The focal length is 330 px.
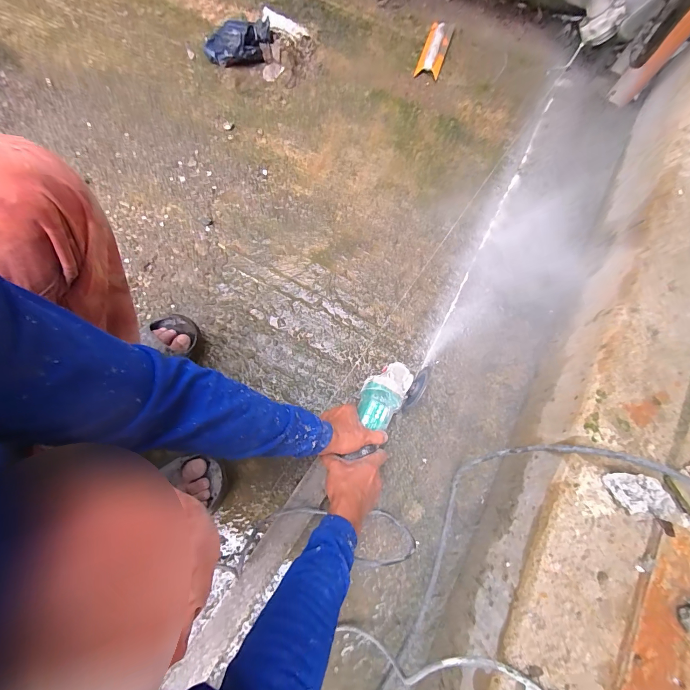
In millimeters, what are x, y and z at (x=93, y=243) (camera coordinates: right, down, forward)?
(-246, -99, 327)

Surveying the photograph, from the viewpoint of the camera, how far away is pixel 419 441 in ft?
2.060

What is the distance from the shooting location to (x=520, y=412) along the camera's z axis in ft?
2.105

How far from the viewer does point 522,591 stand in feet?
1.359

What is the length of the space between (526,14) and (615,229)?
2.288 feet

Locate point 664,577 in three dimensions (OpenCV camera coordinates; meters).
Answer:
(0.387, 0.281, 0.405)

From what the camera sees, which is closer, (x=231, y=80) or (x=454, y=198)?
(x=454, y=198)

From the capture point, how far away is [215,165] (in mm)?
774

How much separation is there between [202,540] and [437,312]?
0.571 metres

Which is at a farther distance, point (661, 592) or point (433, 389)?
point (433, 389)

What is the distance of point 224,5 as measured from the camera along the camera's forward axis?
0.898 meters

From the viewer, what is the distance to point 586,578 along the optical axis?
1.337 ft

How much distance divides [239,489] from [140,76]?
1000 millimetres

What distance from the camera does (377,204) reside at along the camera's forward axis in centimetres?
75.3

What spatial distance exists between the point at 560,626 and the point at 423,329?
18.64 inches

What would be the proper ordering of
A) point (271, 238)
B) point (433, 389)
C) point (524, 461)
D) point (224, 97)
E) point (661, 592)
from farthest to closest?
point (224, 97)
point (271, 238)
point (433, 389)
point (524, 461)
point (661, 592)

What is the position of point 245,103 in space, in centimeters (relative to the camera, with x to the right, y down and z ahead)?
(-24.1, -58.4, 81.0)

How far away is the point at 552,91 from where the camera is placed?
80.7 centimetres

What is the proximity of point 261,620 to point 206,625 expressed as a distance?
0.265 meters

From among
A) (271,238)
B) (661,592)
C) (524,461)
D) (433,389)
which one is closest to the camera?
(661,592)

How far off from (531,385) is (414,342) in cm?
23.1

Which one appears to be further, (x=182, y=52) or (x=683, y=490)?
(x=182, y=52)

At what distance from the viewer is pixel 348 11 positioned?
0.889 meters
